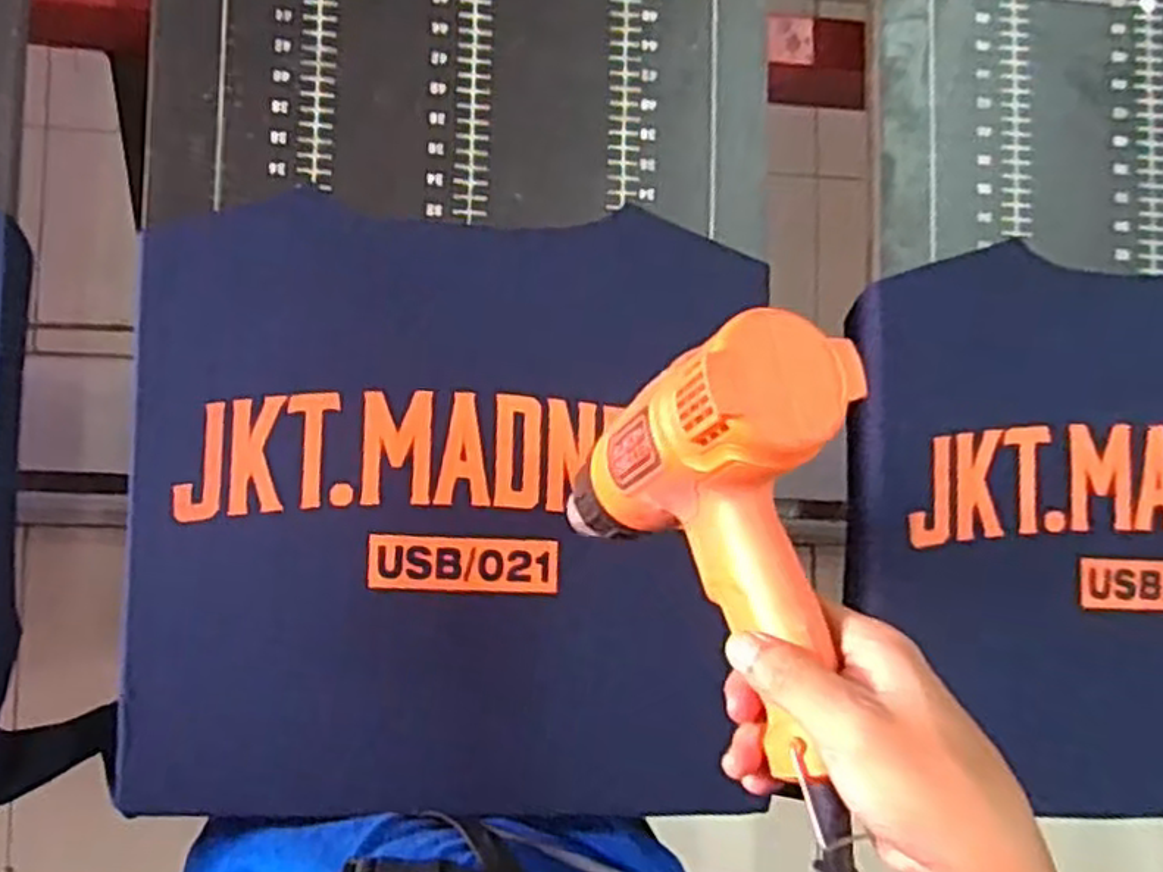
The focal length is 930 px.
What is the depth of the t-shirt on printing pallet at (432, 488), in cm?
58.2
